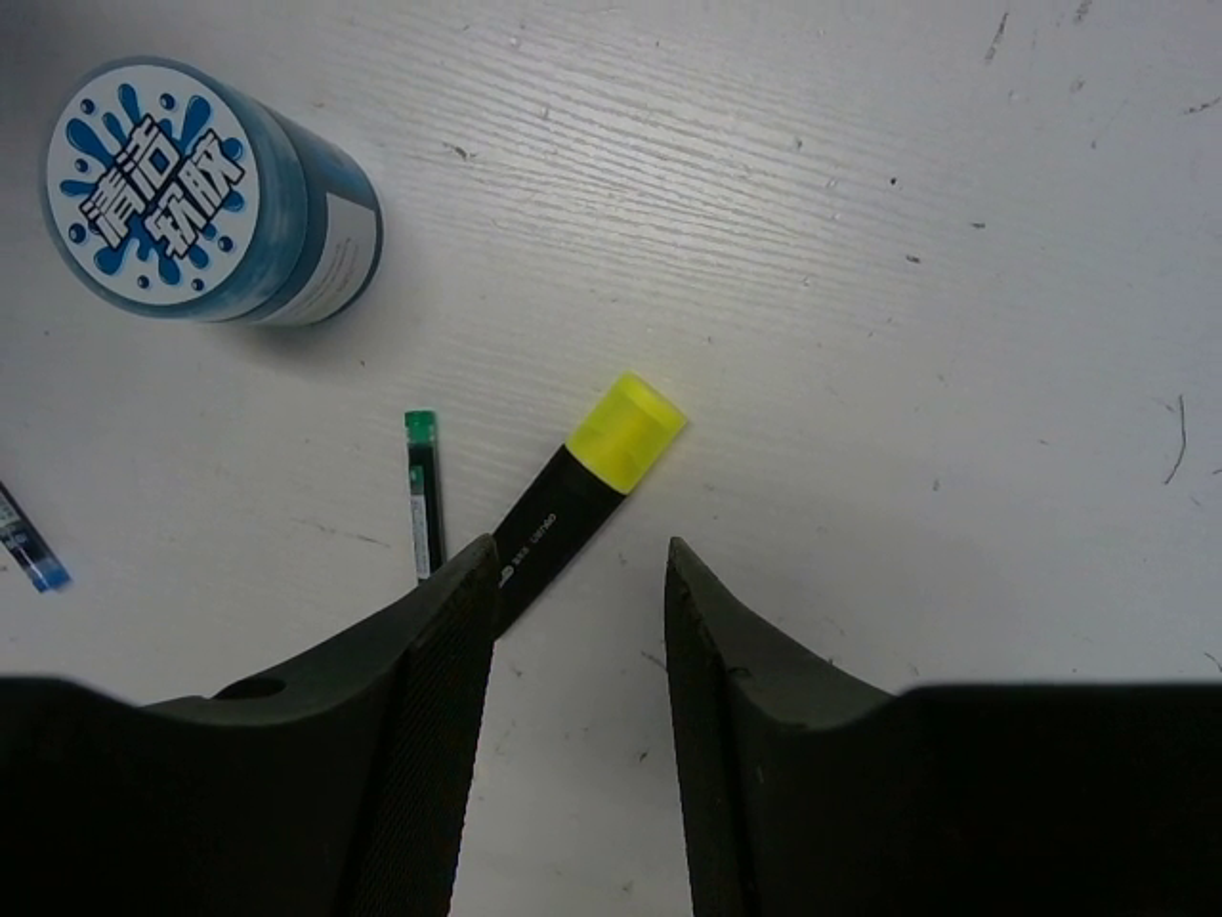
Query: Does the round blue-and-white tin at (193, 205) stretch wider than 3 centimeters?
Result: Yes
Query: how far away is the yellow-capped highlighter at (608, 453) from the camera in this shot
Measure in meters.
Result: 0.241 meters
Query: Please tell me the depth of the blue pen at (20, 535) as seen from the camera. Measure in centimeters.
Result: 27.8 centimeters
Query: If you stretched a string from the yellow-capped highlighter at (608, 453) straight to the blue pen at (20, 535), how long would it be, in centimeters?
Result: 22.6 centimeters
